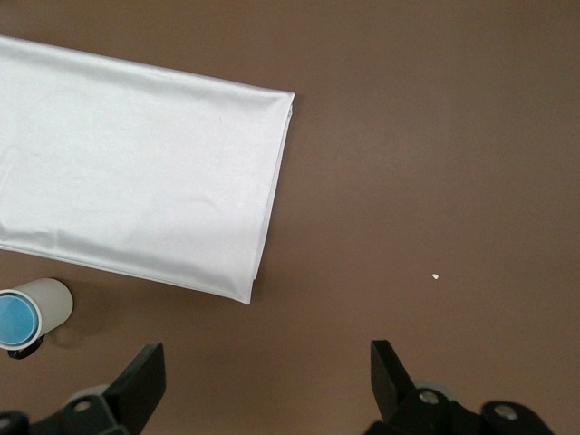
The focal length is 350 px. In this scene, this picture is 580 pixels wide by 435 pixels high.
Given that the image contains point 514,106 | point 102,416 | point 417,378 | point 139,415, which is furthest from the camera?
point 417,378

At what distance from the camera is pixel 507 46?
546 mm

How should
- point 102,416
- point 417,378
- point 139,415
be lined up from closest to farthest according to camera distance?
1. point 102,416
2. point 139,415
3. point 417,378

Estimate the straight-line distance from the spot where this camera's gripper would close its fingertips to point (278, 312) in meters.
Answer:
0.444

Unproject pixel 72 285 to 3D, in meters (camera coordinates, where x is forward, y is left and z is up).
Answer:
(0.604, 0.381, -0.116)

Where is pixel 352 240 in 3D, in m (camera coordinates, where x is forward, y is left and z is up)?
(0.582, -0.101, -0.036)

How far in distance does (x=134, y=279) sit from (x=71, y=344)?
0.556ft

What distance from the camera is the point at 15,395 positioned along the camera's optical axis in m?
0.626

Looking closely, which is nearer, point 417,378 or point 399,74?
point 399,74

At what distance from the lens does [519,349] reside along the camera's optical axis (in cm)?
58.9

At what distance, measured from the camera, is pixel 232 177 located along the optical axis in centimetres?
57.7

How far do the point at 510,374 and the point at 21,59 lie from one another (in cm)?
97.3

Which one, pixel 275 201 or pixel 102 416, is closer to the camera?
pixel 102 416

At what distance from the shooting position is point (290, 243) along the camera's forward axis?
23.08 inches

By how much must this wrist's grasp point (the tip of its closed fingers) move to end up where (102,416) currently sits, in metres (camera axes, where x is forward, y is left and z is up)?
(-0.066, 0.043, 0.004)

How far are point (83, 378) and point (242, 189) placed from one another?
0.442m

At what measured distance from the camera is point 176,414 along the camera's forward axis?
0.619 metres

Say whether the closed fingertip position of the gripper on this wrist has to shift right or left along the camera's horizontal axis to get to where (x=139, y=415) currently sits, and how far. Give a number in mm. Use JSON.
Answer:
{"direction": "left", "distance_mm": 44}

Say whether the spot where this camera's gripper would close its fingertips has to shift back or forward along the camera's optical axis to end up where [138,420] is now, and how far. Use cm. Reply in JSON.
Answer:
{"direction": "back", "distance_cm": 4.0}

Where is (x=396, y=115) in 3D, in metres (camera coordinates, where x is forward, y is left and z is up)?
(0.562, -0.168, 0.166)

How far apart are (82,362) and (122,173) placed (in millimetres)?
345

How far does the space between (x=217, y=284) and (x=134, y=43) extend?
16.37 inches

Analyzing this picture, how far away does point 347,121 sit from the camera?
0.566m

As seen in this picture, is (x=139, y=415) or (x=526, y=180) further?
(x=526, y=180)

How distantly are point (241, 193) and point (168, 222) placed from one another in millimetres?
133

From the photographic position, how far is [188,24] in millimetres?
560

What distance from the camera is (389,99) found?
1.838 ft
